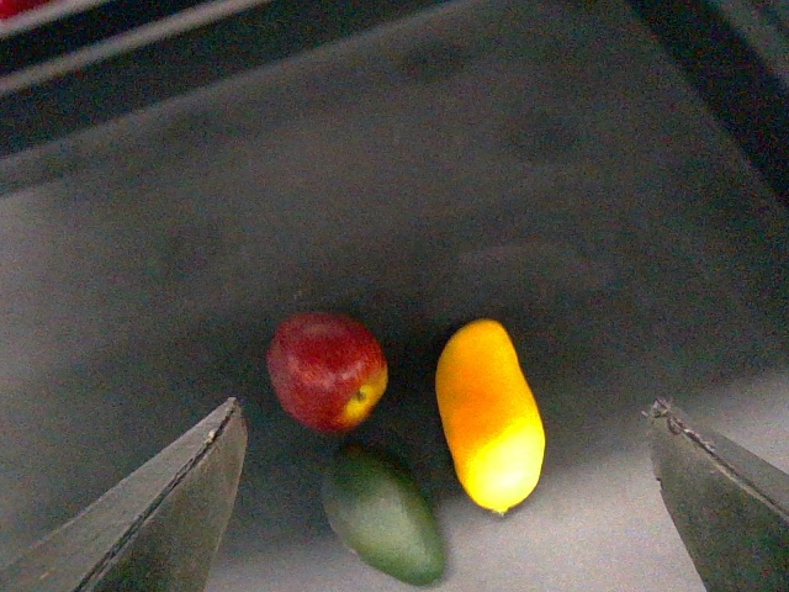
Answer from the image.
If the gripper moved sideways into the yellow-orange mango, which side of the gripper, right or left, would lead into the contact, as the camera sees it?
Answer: Right.
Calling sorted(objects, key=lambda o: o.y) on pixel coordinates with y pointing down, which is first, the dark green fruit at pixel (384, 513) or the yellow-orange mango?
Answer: The yellow-orange mango.
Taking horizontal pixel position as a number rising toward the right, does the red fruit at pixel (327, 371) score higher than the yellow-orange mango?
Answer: No.
